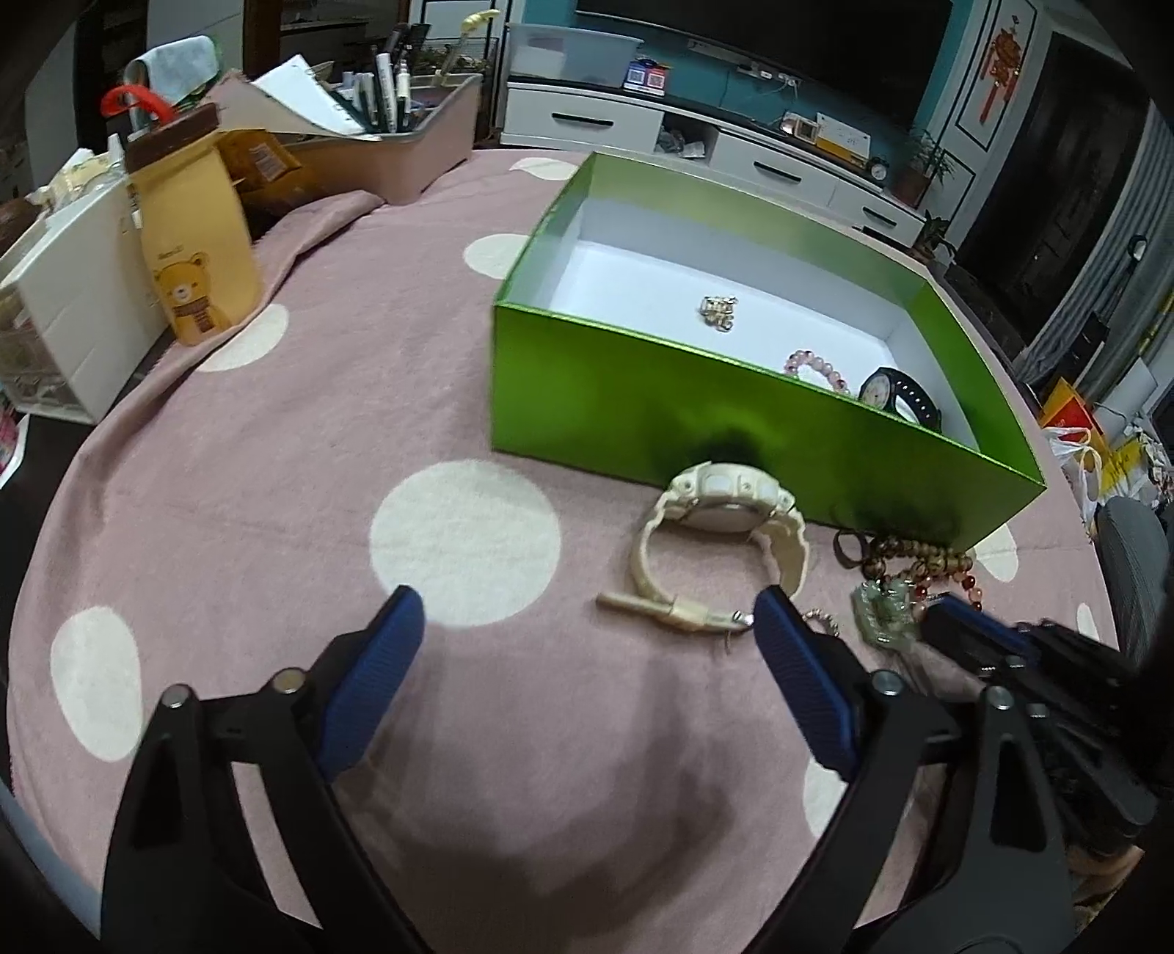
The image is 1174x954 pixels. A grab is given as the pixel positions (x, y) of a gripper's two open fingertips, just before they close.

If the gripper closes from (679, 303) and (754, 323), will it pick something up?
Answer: Yes

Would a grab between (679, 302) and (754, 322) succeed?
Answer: Yes

